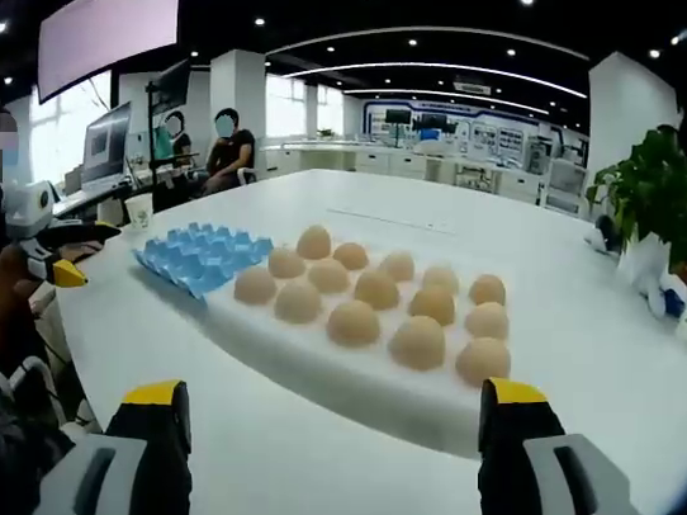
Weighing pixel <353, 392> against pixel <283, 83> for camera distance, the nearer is pixel <353, 392>.
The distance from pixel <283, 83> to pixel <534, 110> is 19.9ft.
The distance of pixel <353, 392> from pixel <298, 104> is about 21.6ft.
